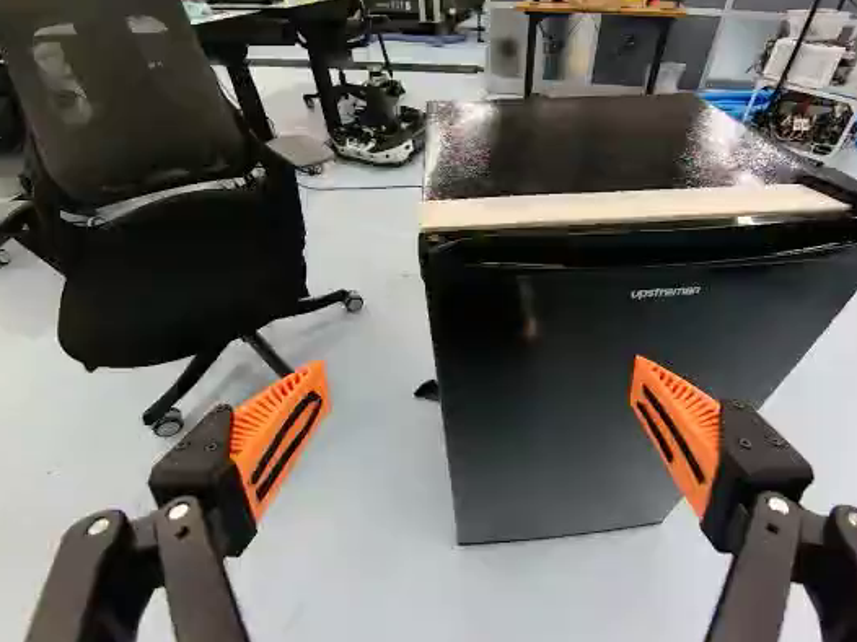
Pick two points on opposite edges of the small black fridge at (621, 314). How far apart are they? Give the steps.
Actual size ≈ 44.6 cm
Endpoints: (430, 324), (845, 303)
Size in the image = √((845 - 430)² + (324 - 303)²) = 416 px
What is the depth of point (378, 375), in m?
1.15
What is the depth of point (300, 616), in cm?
73.1
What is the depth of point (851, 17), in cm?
213.8
